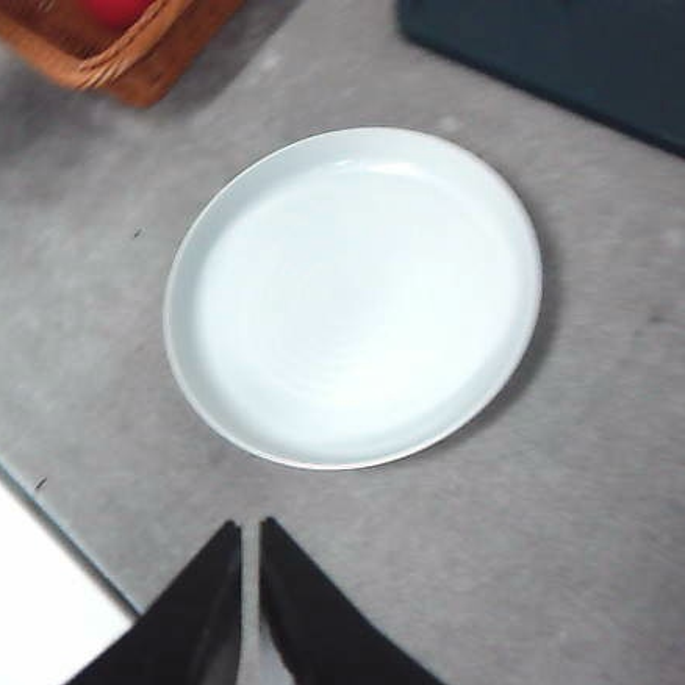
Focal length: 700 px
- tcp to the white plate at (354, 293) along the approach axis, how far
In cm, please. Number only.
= 24.6
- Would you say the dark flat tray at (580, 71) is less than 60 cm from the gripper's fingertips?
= yep
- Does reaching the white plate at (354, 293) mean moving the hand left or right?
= right
